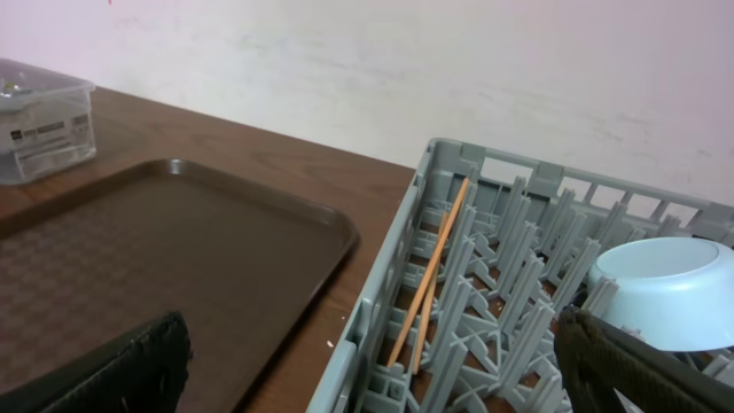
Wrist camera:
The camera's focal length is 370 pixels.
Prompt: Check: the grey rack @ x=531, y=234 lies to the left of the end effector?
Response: No.

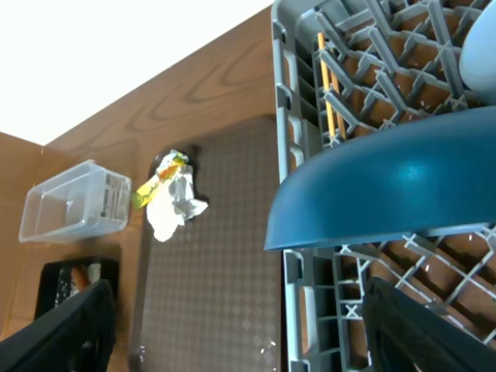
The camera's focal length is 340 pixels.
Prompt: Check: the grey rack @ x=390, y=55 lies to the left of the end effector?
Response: No.

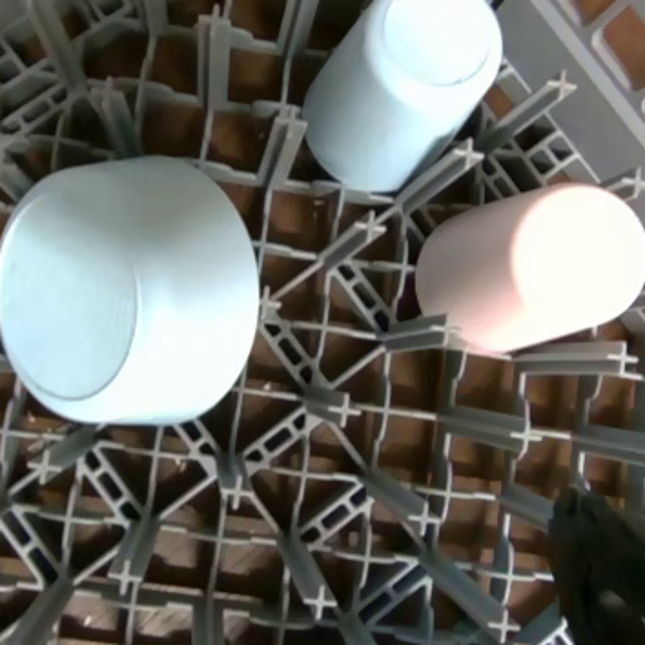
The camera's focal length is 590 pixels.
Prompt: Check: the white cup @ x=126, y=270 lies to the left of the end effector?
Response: Yes.

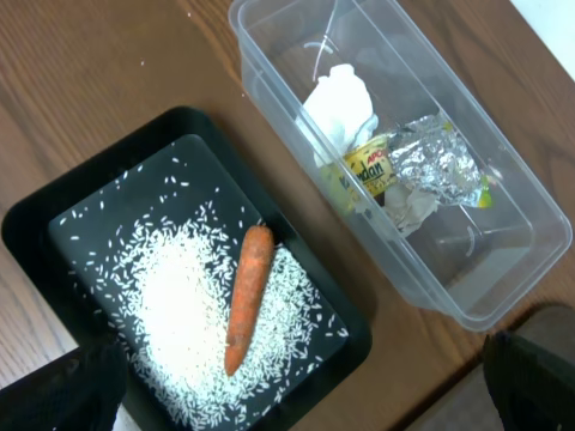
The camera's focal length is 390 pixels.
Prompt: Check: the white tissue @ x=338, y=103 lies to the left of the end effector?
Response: No.

